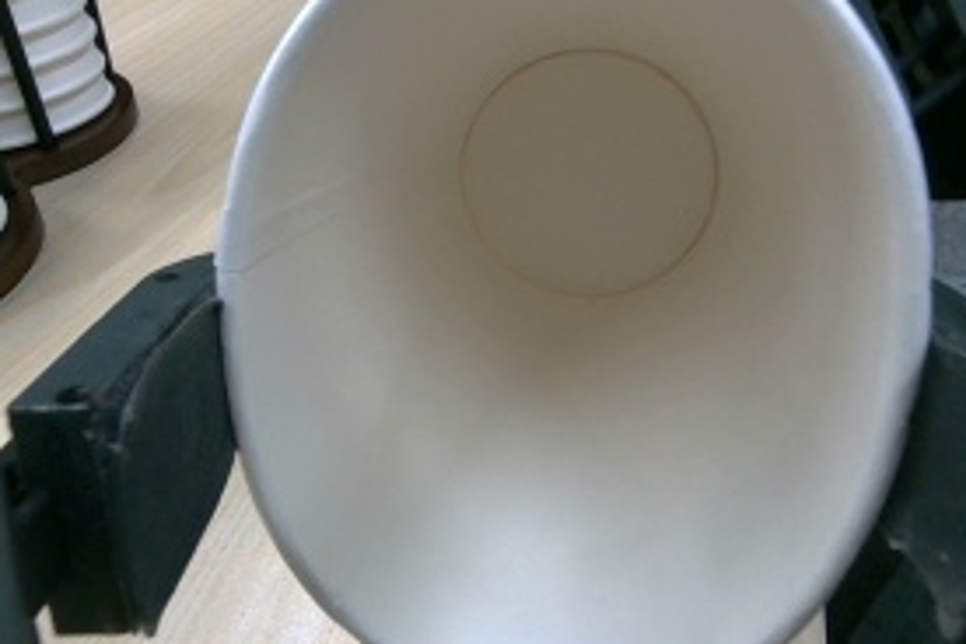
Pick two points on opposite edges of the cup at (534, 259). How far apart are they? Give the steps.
Physical size ~ 7.3 cm
Edges: (218, 263), (928, 256)
Size in pixels = sqrt((928 - 218)**2 + (263 - 256)**2) = 710 px
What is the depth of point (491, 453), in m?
0.11
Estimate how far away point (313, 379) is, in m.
0.10
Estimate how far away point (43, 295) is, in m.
0.26
